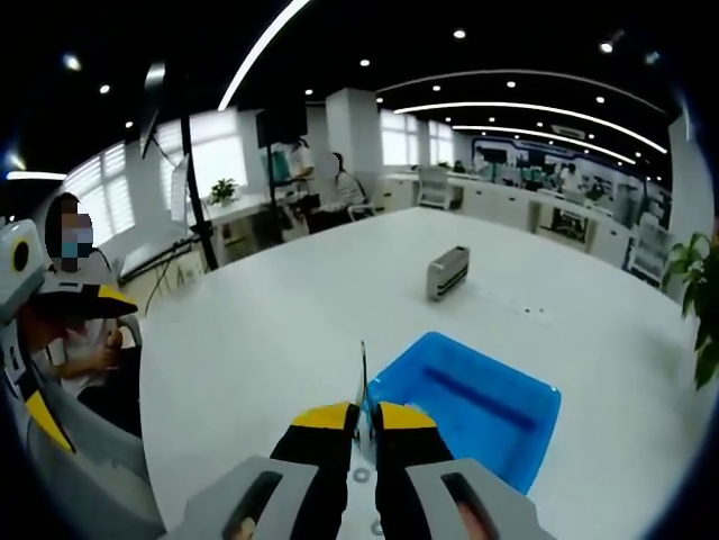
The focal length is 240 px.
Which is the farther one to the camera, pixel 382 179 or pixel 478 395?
pixel 382 179

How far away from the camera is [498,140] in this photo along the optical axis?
176.71 inches

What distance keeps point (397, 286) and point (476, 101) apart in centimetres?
499.5

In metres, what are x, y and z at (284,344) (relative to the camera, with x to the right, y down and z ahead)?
(-0.112, 0.082, 0.326)

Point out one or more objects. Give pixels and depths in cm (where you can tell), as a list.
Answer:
- container (472, 406): 21.4 cm
- tweezers (362, 384)

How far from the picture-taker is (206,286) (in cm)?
51.0

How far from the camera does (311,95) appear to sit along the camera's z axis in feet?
10.52

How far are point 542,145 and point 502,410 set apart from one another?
20.797 ft

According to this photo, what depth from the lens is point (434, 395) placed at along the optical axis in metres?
0.23

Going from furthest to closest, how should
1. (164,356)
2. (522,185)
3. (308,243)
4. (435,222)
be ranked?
(522,185), (435,222), (308,243), (164,356)

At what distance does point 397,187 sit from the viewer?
9.964 feet

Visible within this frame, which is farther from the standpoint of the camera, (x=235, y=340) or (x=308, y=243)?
(x=308, y=243)

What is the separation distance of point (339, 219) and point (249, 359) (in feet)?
6.49

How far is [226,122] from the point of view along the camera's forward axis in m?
2.78

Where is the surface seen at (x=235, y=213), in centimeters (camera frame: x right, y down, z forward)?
(-105.3, -62.8, 171.0)

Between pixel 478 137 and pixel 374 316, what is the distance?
7.06m

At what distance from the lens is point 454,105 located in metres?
3.52

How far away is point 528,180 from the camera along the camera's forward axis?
372.5 cm
